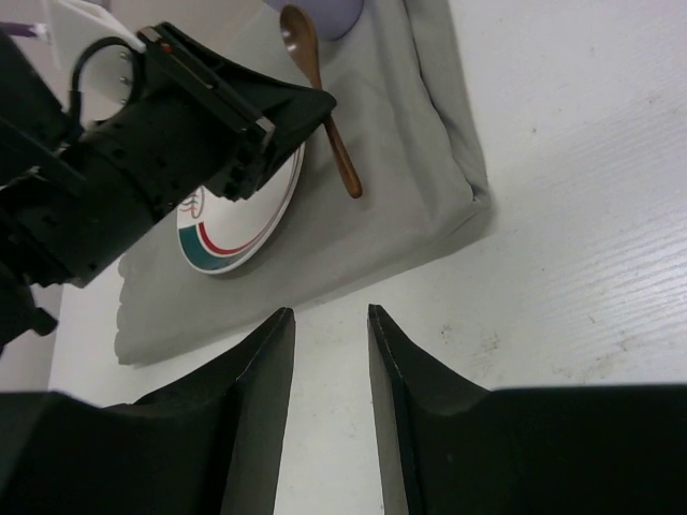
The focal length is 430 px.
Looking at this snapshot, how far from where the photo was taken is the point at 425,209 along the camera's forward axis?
0.880ft

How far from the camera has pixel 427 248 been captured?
0.287 meters

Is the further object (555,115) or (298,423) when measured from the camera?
(298,423)

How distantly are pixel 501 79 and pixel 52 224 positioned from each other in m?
0.275

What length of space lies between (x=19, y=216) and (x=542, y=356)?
258 mm

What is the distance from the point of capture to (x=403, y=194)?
0.941 feet

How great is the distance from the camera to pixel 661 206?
20.8 cm

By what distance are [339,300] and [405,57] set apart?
7.31 inches

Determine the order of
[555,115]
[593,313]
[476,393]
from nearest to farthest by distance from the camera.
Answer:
[476,393] → [593,313] → [555,115]

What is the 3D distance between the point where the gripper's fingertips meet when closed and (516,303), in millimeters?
138

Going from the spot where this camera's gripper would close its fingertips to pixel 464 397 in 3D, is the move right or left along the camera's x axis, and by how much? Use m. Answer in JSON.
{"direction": "right", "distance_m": 0.025}

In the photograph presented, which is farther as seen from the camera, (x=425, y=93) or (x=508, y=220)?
(x=425, y=93)

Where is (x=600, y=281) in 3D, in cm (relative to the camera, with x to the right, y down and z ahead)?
(13.1, 1.1, 21.7)

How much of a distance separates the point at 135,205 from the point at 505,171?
0.700 ft

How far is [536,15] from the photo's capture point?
10.98 inches

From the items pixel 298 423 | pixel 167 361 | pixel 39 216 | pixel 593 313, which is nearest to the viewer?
pixel 39 216

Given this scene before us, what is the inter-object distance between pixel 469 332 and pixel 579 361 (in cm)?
6.1

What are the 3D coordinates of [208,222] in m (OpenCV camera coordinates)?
(-0.146, -0.041, 0.452)

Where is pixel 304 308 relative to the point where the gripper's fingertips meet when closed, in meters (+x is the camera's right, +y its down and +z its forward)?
(-0.029, 0.020, 0.201)

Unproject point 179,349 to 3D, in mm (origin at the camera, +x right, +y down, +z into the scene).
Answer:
(-177, 95, 452)

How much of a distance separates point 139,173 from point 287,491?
9.76 inches

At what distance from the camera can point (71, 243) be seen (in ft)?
0.617

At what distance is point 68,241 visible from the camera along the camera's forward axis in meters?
0.187

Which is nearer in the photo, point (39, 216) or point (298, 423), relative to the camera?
point (39, 216)

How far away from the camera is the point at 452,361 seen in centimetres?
25.7

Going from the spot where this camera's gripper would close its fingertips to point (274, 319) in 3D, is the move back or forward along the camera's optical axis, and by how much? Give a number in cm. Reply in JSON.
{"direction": "back", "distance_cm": 1.8}

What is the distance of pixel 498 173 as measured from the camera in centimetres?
26.8
